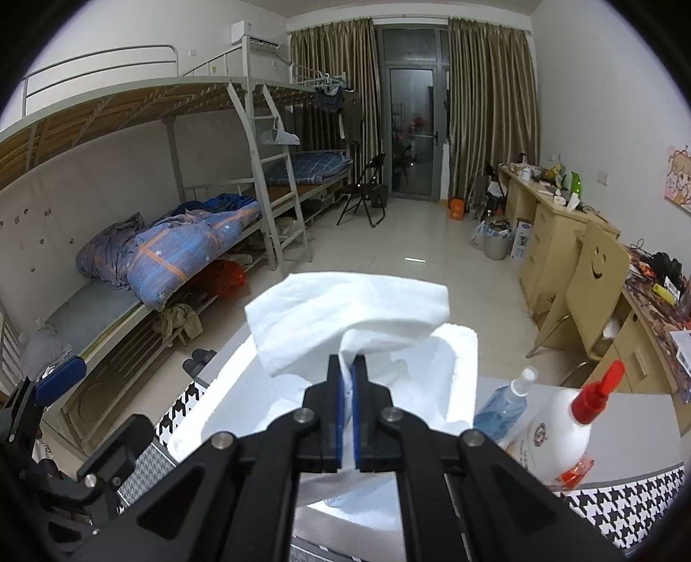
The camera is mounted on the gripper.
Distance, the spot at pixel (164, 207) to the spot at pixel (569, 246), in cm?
304.9 cm

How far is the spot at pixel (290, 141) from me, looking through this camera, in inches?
61.3 in

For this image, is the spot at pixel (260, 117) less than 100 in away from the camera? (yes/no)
Yes

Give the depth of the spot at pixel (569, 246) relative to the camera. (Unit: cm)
114.3 cm

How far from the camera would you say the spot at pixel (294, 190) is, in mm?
1849 mm

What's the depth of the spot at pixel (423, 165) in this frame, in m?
3.213 m

